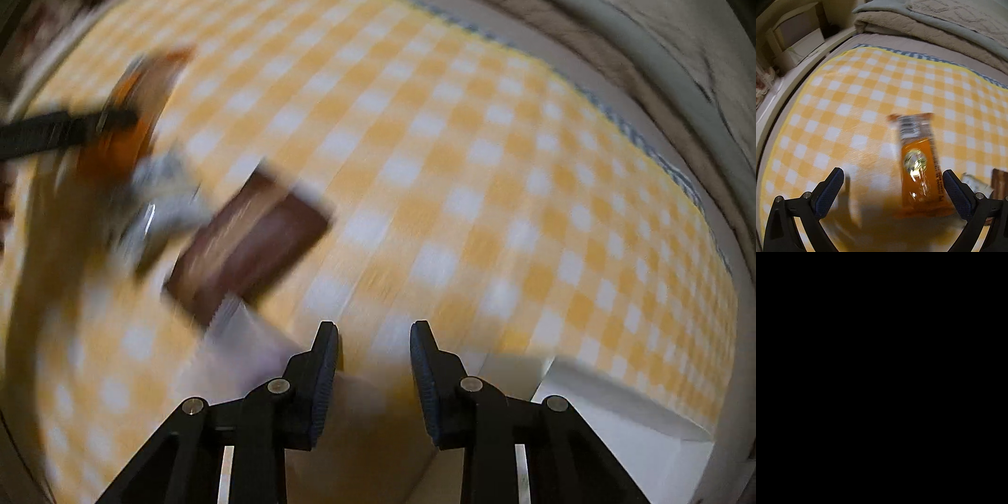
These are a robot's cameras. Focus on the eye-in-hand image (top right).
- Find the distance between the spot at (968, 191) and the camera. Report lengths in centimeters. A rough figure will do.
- About 6 cm.
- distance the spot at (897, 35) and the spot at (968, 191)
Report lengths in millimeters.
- About 517 mm.
